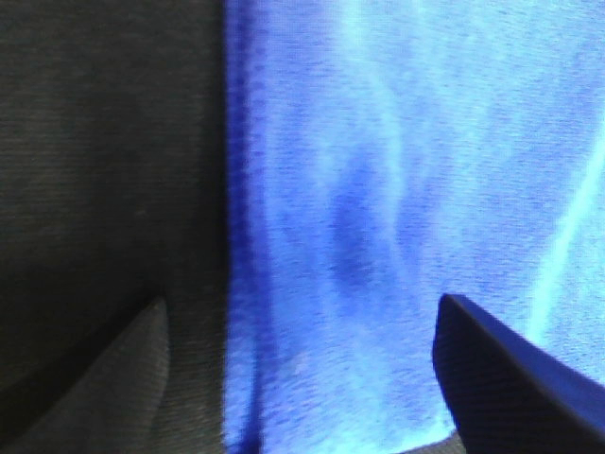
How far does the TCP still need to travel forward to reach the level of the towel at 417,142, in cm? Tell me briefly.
The axial distance from the jaws to the towel at 417,142 is 2.8 cm.
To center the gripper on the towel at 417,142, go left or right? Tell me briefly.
In the photo, the towel at 417,142 is found to the right of the gripper.
